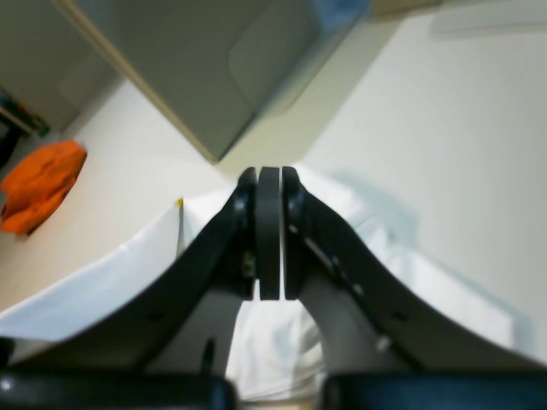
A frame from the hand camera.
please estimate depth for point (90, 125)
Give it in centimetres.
81.5 cm
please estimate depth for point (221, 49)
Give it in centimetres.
39.0 cm
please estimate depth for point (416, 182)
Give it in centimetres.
27.8 cm
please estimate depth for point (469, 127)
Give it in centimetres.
28.0 cm
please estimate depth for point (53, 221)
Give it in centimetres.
60.4 cm
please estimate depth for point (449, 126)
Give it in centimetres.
29.0 cm
